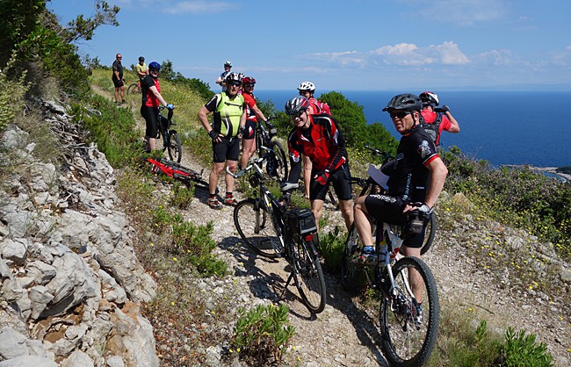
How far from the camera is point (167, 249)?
602 cm

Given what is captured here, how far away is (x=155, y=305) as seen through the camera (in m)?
4.54

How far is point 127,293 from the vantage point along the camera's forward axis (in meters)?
4.46

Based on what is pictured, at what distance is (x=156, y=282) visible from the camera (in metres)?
5.11

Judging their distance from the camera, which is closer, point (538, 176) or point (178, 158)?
point (178, 158)

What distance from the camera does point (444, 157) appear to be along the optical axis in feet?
49.6

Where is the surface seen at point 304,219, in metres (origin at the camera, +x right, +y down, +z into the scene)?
(0.26, 0.50, 5.21)

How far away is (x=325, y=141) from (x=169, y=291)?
3246 mm

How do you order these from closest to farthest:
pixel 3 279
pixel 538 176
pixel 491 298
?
1. pixel 3 279
2. pixel 491 298
3. pixel 538 176

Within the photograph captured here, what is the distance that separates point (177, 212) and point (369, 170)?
4.21 m

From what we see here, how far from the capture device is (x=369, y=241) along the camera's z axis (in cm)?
496

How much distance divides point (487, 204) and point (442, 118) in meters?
5.31

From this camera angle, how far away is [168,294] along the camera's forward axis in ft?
15.8

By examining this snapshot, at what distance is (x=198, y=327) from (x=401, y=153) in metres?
3.32

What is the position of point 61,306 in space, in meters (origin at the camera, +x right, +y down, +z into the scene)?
(-2.02, 1.11, 3.40)

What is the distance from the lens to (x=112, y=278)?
14.0 ft

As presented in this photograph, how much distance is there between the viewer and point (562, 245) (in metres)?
9.72

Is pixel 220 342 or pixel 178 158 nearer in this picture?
pixel 220 342

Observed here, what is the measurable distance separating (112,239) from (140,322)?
1251mm

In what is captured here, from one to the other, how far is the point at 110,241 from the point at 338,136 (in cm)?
369

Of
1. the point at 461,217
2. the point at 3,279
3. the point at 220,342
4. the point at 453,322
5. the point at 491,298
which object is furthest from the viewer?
the point at 461,217

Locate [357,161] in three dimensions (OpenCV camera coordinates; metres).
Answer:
(2.85, -0.89, 15.06)
